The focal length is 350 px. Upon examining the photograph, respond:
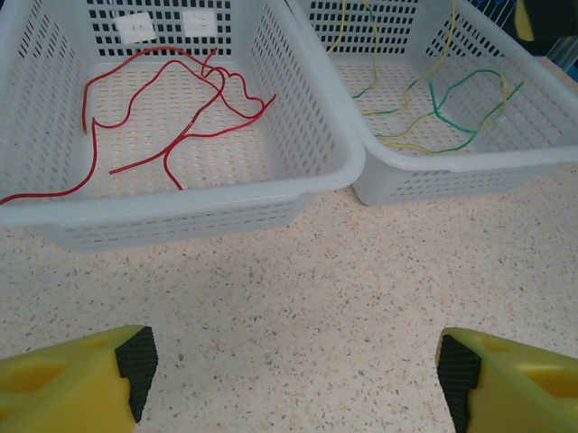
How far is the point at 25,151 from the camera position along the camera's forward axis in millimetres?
259

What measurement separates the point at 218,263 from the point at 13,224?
5.95 inches

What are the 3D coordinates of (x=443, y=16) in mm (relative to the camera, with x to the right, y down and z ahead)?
(221, -285, 497)

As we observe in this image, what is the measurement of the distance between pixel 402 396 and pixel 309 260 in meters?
0.130

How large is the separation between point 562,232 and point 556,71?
0.406 m

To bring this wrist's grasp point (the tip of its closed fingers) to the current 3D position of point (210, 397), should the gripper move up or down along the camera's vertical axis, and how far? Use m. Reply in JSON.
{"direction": "down", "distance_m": 0.092}

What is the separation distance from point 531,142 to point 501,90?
3.07 inches

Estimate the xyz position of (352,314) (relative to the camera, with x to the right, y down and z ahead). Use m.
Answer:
(0.054, 0.083, 0.295)

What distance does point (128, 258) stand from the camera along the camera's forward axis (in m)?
0.296

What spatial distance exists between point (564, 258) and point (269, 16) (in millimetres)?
417

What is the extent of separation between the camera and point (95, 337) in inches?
3.22

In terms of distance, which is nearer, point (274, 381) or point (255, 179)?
point (274, 381)

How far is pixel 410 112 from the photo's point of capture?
0.473 meters

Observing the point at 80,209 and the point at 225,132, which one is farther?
the point at 225,132

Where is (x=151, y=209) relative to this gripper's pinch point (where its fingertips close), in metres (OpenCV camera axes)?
(-0.081, -0.038, 0.110)

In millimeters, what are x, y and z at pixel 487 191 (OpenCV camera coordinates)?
(223, -27, 392)

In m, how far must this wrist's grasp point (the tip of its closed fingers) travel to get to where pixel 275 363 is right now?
0.187

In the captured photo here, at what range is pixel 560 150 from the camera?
30.0 cm

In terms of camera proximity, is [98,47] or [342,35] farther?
[342,35]

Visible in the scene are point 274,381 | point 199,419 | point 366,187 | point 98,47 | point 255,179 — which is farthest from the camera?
point 98,47

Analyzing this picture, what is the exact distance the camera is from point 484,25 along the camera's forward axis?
1.459ft

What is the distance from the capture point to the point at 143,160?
0.352 m

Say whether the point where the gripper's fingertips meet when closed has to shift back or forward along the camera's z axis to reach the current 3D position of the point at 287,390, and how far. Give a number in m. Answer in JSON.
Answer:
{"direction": "forward", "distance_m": 0.160}

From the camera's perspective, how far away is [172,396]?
0.787 ft

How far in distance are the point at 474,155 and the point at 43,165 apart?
344mm

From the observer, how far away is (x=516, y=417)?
6.2 centimetres

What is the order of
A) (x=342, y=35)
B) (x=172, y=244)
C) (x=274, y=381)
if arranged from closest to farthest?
1. (x=274, y=381)
2. (x=172, y=244)
3. (x=342, y=35)
